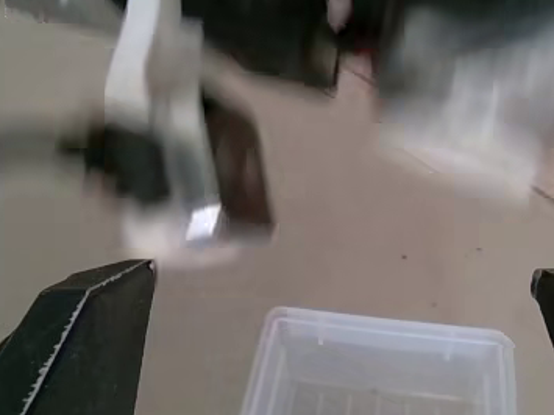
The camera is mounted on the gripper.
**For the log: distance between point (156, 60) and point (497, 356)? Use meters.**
Straight-line distance, point (156, 60) to point (497, 356): 0.183 meters.

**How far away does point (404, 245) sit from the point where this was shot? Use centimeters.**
In this image, the depth of point (404, 245) is roughly 34.4 centimeters.

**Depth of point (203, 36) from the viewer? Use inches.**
Point (203, 36) appears at a camera distance of 6.2 inches.

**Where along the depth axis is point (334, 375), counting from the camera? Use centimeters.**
Point (334, 375) appears at a camera distance of 28.2 centimeters.

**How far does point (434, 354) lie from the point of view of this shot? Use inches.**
Point (434, 354) has a depth from the camera of 10.3 inches.

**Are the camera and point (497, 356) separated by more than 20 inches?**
no

